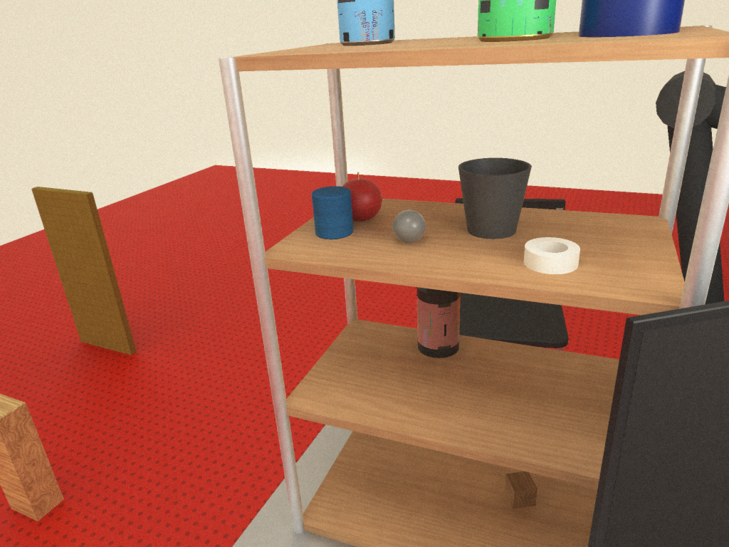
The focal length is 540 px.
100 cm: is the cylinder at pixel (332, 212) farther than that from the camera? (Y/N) N.
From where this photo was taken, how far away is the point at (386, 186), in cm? Approximately 542.7 cm.
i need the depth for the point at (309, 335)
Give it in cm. Approximately 293.3 cm.
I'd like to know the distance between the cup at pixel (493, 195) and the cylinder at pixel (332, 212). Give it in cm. Approximately 19.3 cm.
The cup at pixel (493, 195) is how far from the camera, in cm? Approximately 62.3 cm.
